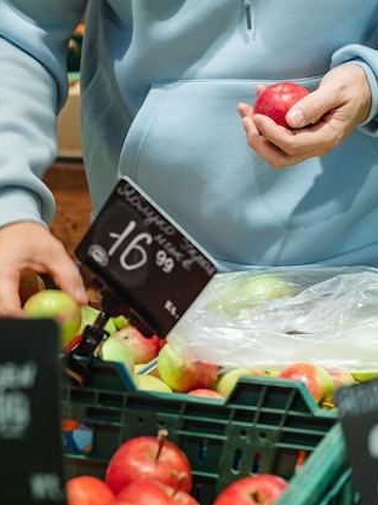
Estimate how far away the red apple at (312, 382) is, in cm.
134.3
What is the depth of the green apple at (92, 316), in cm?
148.6
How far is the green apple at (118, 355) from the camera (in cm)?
144.3
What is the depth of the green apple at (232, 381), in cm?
141.4
